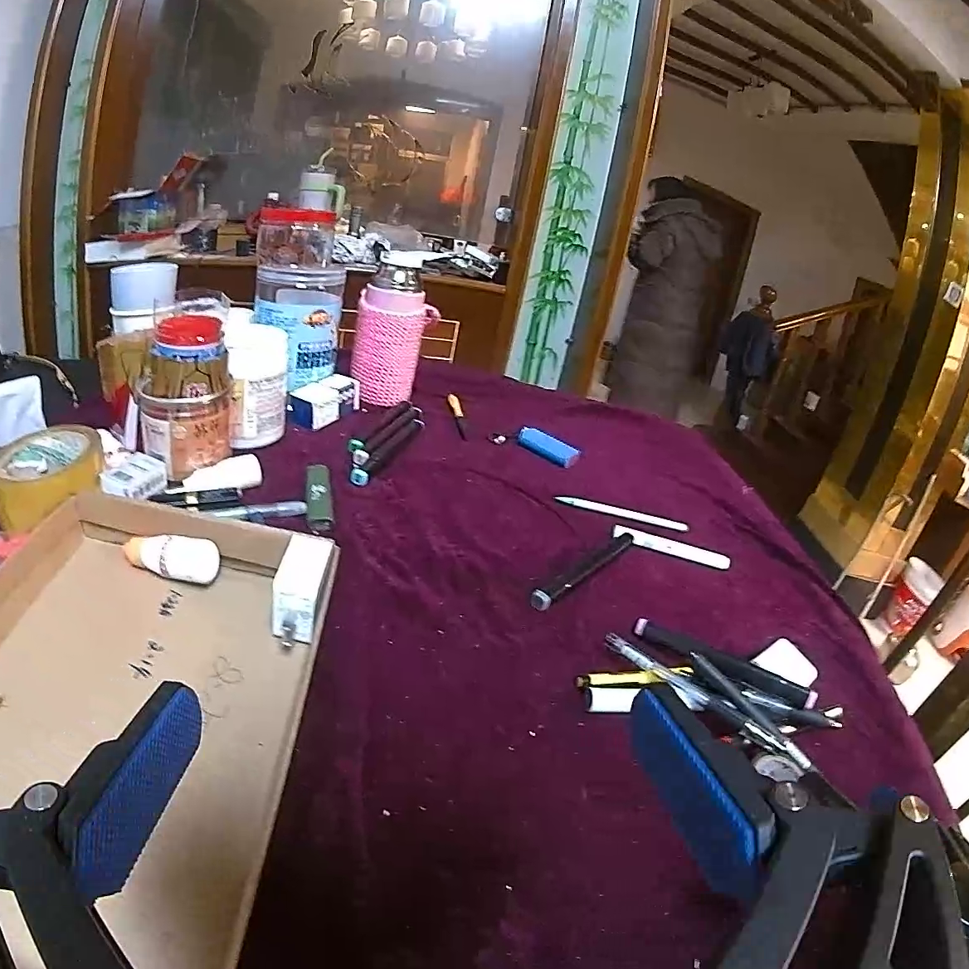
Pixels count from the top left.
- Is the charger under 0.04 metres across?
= Yes.
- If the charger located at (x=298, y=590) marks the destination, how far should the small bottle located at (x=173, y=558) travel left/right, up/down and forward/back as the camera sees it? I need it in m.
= 0.091 to the right, then 0.015 down, then 0.029 back
